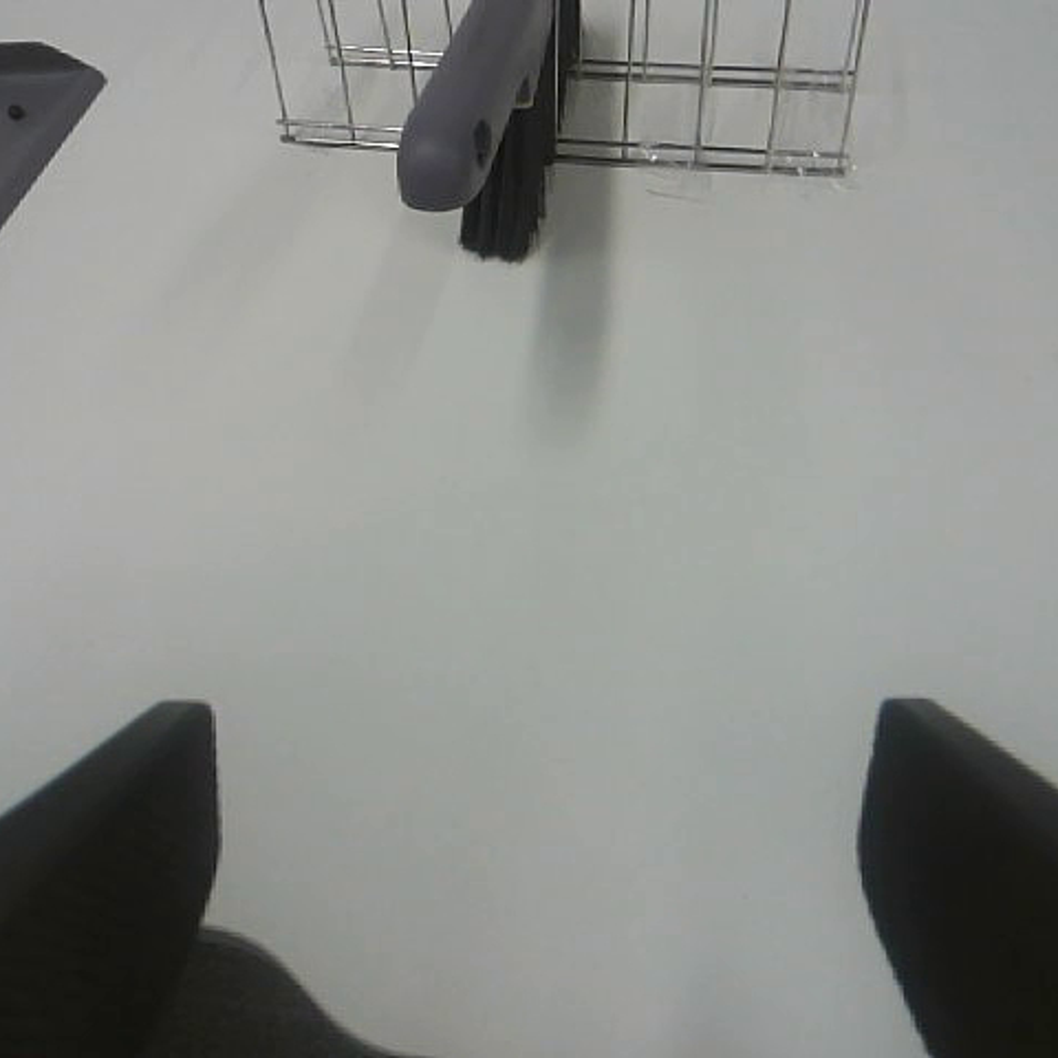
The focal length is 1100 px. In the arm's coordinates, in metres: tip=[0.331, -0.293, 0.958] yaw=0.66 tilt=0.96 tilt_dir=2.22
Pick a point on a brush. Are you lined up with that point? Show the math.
Brush: at (483, 98)
Spot straight below the gripper: below the image
Gap right in the image ≈ -0.012 m
Gap up in the image ≈ 0.283 m
Image right, in the arm's axes = (cos(yaw), sin(yaw)) = (cos(0.66), sin(0.66)) = (0.790, 0.613)
Image up, in the arm's axes = (-sin(yaw), cos(yaw)) = (-0.613, 0.790)
Move = gap right × image right + gap up × image up = -0.012 × (0.790, 0.613) + 0.283 × (-0.613, 0.790) = (-0.183, 0.216) m
Target = tip + move = (0.331, -0.293) + (-0.183, 0.216) = (0.148, -0.077) m
Distance to move = √((-0.183)² + 0.216²) = 0.283 m
Lined up (within 0.02 m)? 0.283 ≥ 0.02, so no
